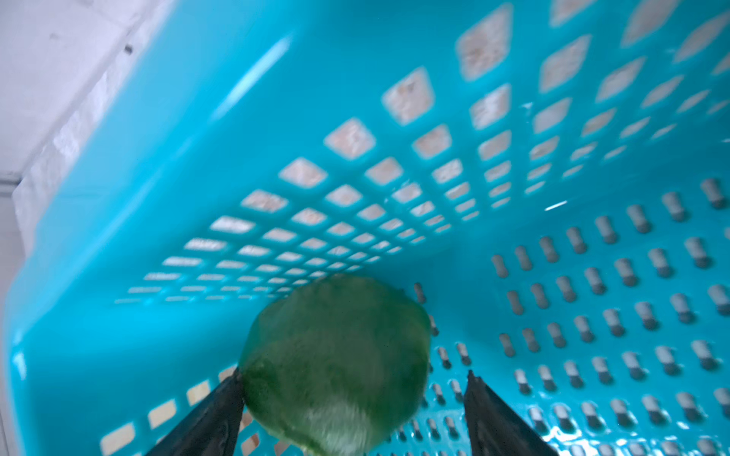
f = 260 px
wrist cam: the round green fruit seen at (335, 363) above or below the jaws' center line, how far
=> up: 1.1 centimetres
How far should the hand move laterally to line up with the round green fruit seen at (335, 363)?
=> left: 0.8 centimetres
